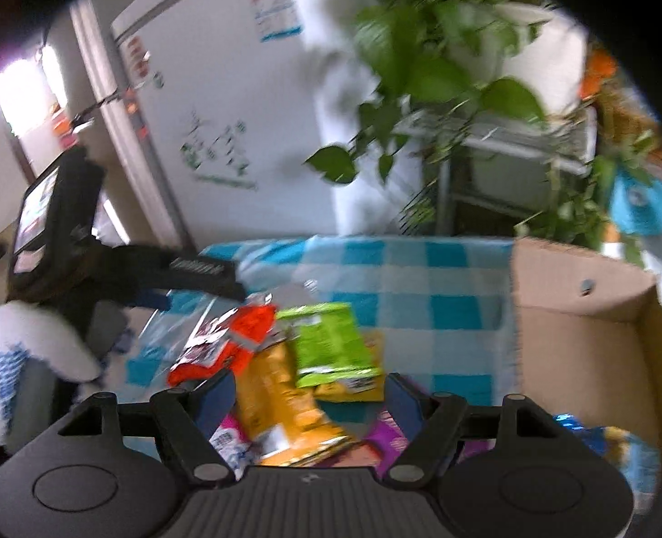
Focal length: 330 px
Q: Does this frame include the purple packet? Return a boolean.
A: true
Q: The spot at 427,239 or the spot at 296,127: which one is farther away from the camera?
A: the spot at 427,239
Q: Where in the image do you see the lime-green rectangular snack packet, and how far from the camera (in millimetres)?
A: 333,345, 275 mm
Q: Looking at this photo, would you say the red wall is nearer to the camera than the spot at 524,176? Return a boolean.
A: This photo doesn't show any red wall.
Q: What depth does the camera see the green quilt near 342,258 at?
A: The camera can't see the green quilt from here.
Q: How far would I have to move to get from the spot at 214,274 to the spot at 291,136 in a straight line?
A: approximately 265 mm
